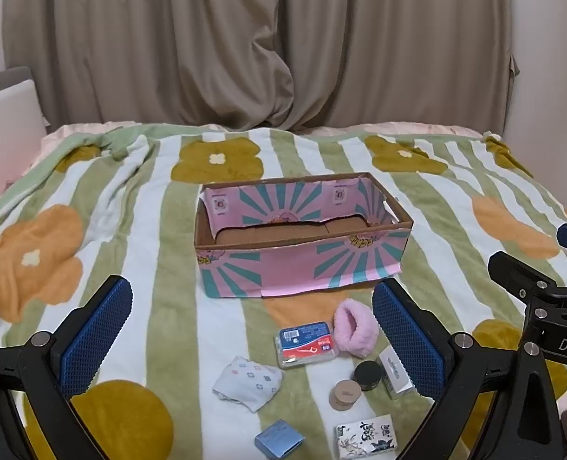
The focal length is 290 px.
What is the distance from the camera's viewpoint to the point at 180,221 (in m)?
0.534

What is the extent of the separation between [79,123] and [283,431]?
1205mm

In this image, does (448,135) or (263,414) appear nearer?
(263,414)

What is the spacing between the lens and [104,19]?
0.656 metres

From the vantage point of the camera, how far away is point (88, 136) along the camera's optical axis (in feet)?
2.078

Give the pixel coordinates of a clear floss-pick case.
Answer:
(307, 344)

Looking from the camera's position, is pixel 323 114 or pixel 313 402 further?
pixel 323 114

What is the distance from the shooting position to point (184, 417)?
27.3 centimetres

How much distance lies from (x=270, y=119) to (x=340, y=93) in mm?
306

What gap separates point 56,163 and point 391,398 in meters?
0.819

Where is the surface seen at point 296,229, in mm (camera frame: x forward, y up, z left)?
(543, 0, -25)

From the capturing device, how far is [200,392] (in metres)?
0.303

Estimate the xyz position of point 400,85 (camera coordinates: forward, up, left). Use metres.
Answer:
(0.979, 0.562, -0.485)

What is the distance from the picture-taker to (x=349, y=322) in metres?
0.364

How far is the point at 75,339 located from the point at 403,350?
0.105 metres

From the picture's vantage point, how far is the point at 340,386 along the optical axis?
0.997 feet

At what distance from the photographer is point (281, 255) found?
1.242 ft
